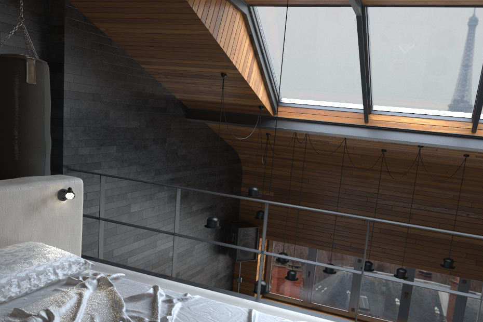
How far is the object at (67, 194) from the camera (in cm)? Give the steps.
Edges: (57, 196), (74, 192)
Actual size: about 11.7 cm
Apparent size = sqrt((74 - 57)^2 + (196 - 192)^2) = 17 px
Focal length: about 460 px
Depth = focal length * actual size / apparent size = 460 * 11.7 / 17 = 316.6 cm
